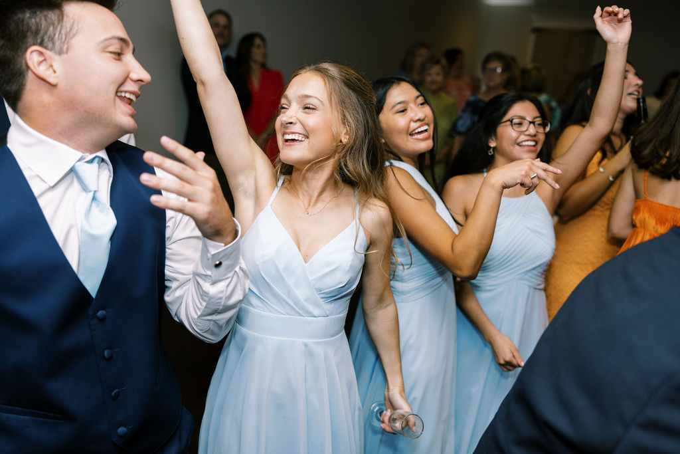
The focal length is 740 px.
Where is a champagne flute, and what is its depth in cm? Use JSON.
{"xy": [398, 421], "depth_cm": 160.0}
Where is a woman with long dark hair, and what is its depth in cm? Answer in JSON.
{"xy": [590, 189], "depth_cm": 221.1}
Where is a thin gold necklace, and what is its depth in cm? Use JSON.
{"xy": [308, 207], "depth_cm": 161.3}
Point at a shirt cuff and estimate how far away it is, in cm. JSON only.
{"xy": [221, 256], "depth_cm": 126.7}
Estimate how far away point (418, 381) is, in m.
1.791
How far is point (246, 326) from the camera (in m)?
1.546
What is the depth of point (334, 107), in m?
1.597
